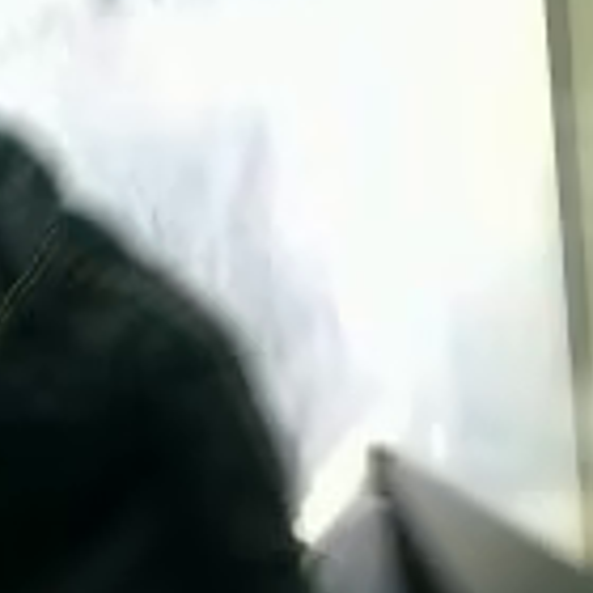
- distance camera to the surface at 582,2: 768 mm
- the surface at 52,61 z distance from camera: 312 mm
- nearer the camera, the surface at 243,120 or the surface at 438,213: the surface at 243,120
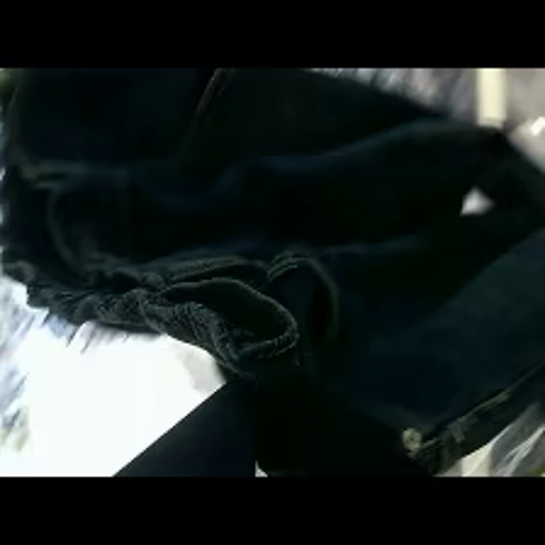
- distance camera to the surface at 507,108: 565 mm
- the surface at 519,91 z distance from camera: 573 mm
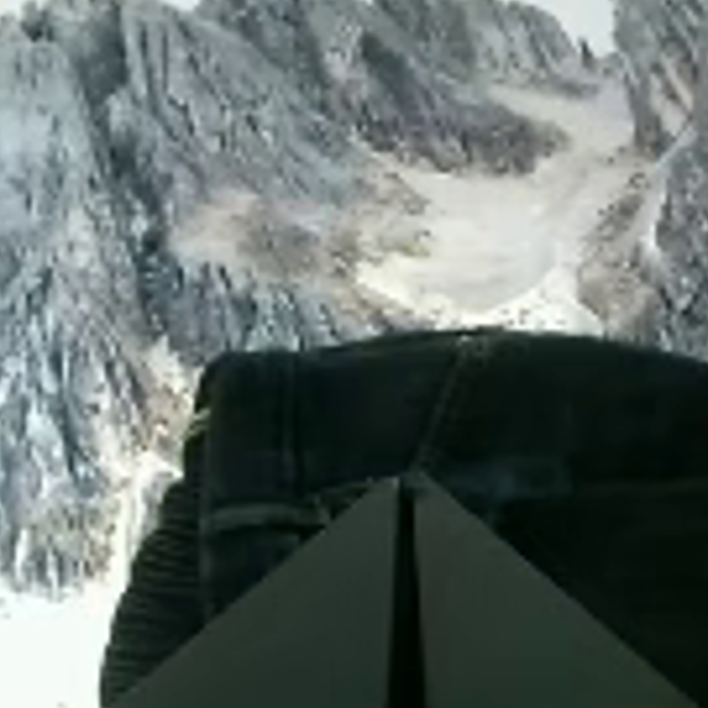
- distance camera to the surface at 259,175: 714 mm
- the surface at 118,401 z distance from camera: 636 mm
